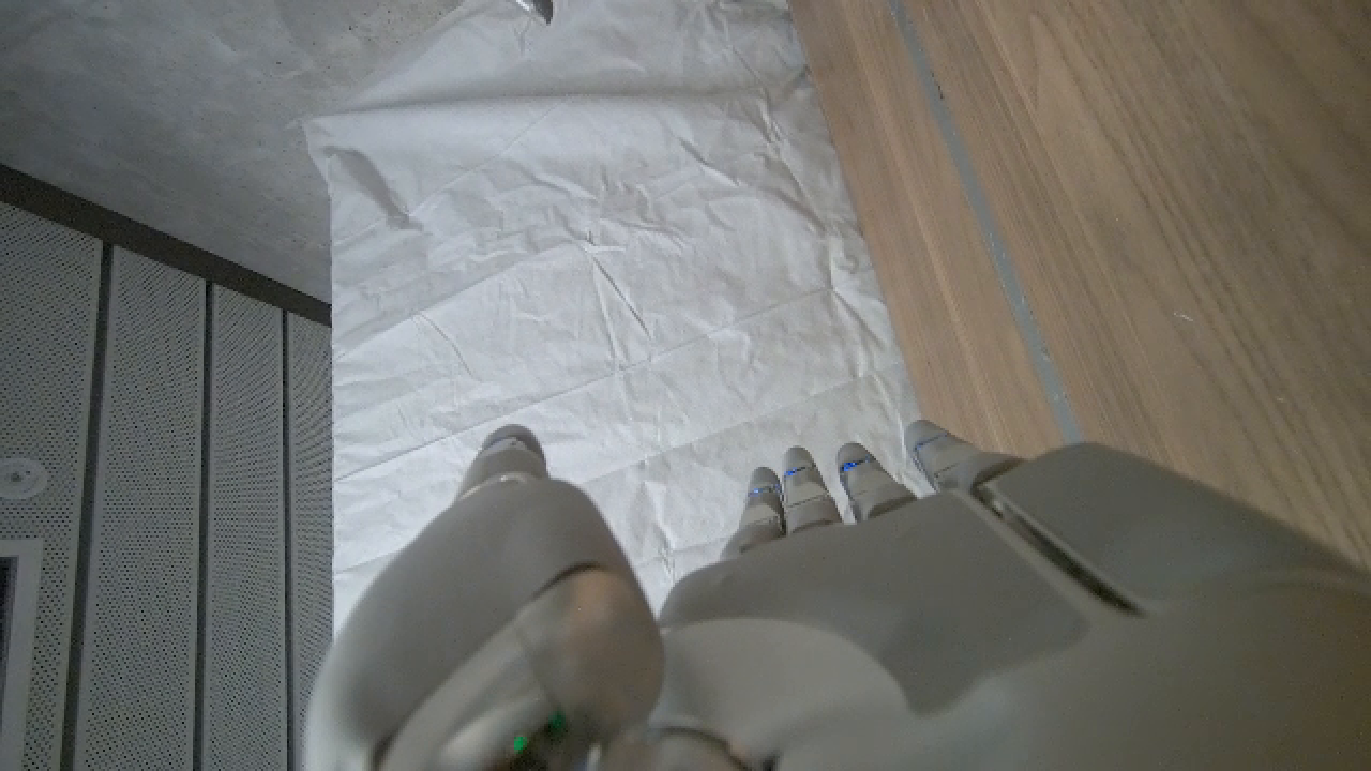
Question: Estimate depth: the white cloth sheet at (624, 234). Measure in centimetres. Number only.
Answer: 66.7

